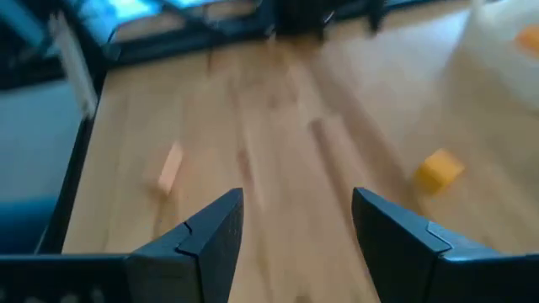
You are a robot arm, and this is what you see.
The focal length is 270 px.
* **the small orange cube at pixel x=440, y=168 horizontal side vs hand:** right
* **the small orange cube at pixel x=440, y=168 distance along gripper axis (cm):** 17
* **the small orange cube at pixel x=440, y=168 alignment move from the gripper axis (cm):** right by 17, then down by 6
